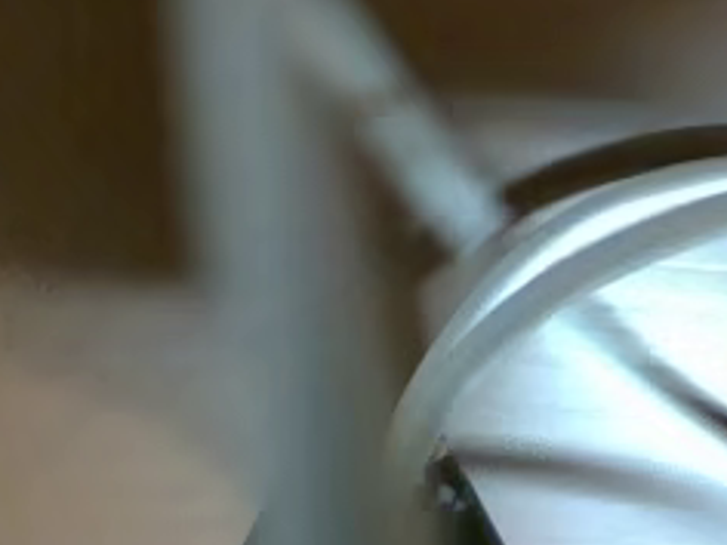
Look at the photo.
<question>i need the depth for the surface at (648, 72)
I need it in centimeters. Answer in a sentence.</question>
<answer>The surface at (648, 72) appears at a camera distance of 7.6 cm.</answer>
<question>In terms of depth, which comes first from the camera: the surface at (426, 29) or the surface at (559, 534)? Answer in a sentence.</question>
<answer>Of the surface at (426, 29) and the surface at (559, 534), the one in front from the camera's view is the surface at (426, 29).</answer>
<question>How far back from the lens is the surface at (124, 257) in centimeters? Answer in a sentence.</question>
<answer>The range from the camera to the surface at (124, 257) is 8.8 cm.</answer>
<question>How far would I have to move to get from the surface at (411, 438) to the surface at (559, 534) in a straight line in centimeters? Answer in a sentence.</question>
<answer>The surface at (411, 438) and the surface at (559, 534) are 2.0 cm apart.</answer>
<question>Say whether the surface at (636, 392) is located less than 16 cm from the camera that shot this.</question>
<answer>Yes.</answer>
